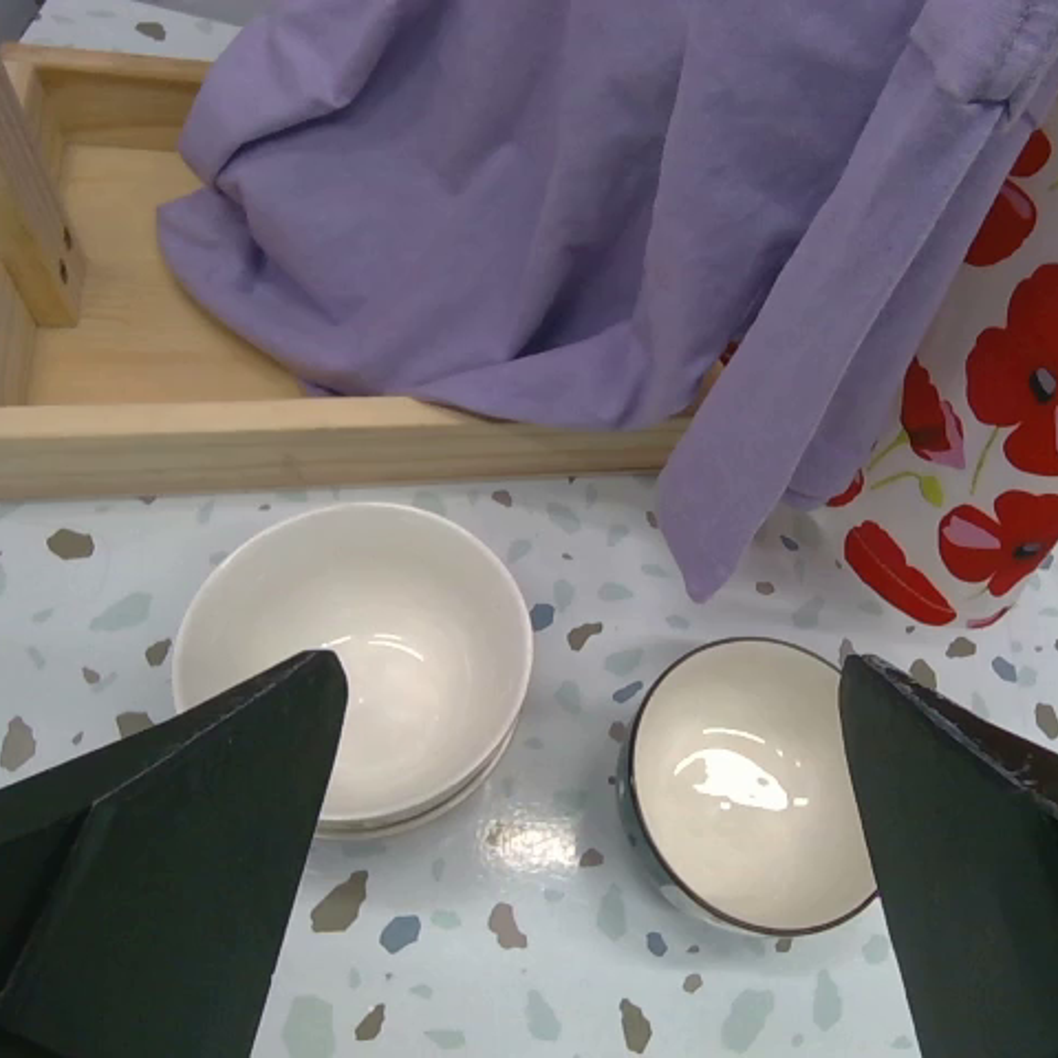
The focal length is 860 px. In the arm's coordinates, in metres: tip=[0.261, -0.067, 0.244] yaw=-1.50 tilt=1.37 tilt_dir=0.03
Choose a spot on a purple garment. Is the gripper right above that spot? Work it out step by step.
Purple garment: pixel (523, 208)
Where the gripper would land: (488, 877)
Gap right in the picture ≈ -0.015 m, after correcting for the viewing angle (in raw pixels, the point is right of the landing spot)
Gap up in the picture ≈ 0.251 m
Picture right, in the arm's axes = (cos(yaw), sin(yaw)) = (cos(-1.50), sin(-1.50)) = (0.071, -0.997)
Picture up, in the arm's axes = (-sin(yaw), cos(yaw)) = (0.997, 0.071)
Move = gap right × picture right + gap up × picture up = -0.015 × (0.071, -0.997) + 0.251 × (0.997, 0.071) = (0.249, 0.033) m
Target = tip + move = (0.261, -0.067) + (0.249, 0.033) = (0.510, -0.034) m
Distance to move = √(0.249² + 0.033²) = 0.251 m
Lined up (within 0.02 m)? 0.251 ≥ 0.02, so no
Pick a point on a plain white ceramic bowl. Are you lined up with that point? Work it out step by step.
Plain white ceramic bowl: pixel (391, 585)
Where the gripper would land: (488, 877)
Gap right in the picture ≈ -0.050 m
Gap up in the picture ≈ 0.097 m
Picture right, in the arm's axes = (cos(yaw), sin(yaw)) = (cos(-1.50), sin(-1.50)) = (0.071, -0.997)
Picture up, in the arm's axes = (-sin(yaw), cos(yaw)) = (0.997, 0.071)
Move = gap right × picture right + gap up × picture up = -0.050 × (0.071, -0.997) + 0.097 × (0.997, 0.071) = (0.093, 0.057) m
Target = tip + move = (0.261, -0.067) + (0.093, 0.057) = (0.354, -0.010) m
Distance to move = √(0.093² + 0.057²) = 0.109 m
Lined up (within 0.02 m)? 0.109 ≥ 0.02, so no
